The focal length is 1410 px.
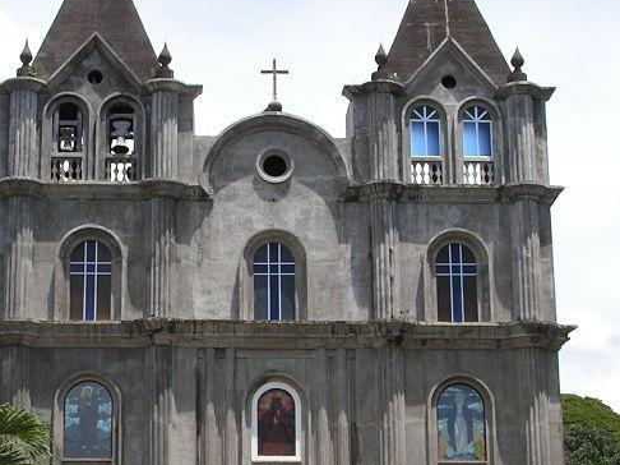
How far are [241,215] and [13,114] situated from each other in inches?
259

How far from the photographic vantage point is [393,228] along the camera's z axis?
121 ft

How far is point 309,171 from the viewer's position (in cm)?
3782

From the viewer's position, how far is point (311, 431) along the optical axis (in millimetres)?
35428

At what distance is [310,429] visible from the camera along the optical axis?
116 feet

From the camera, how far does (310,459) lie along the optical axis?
35.3 m

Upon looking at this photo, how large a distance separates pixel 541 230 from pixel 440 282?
301 centimetres

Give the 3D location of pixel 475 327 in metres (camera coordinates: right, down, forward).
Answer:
(4.24, 2.44, 36.19)

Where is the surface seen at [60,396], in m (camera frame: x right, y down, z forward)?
(-6.31, 4.14, 35.28)

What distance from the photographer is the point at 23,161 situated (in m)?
36.5

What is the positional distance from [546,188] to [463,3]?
21.5 ft

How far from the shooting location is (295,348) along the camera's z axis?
3602cm

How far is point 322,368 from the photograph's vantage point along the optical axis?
35898mm

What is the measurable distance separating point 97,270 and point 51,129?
4.07m

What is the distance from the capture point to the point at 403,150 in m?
37.9

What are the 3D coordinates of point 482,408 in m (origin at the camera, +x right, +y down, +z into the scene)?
(4.44, 4.51, 36.18)

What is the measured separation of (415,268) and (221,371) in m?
5.78

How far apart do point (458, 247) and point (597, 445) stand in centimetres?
2549
